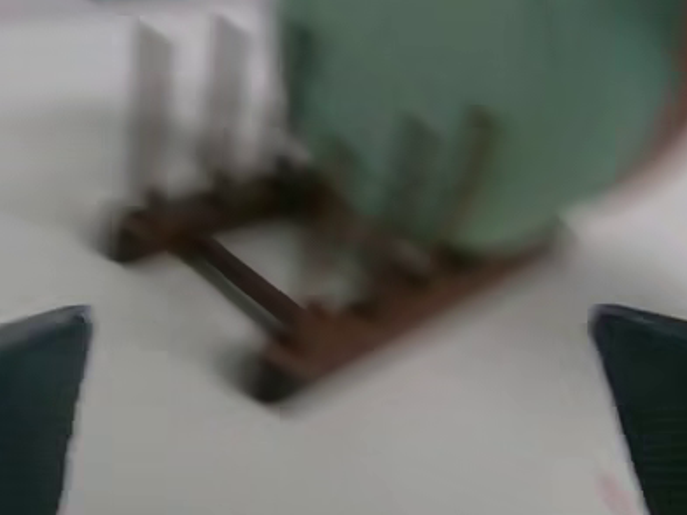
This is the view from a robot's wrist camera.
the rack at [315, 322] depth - 9.5in
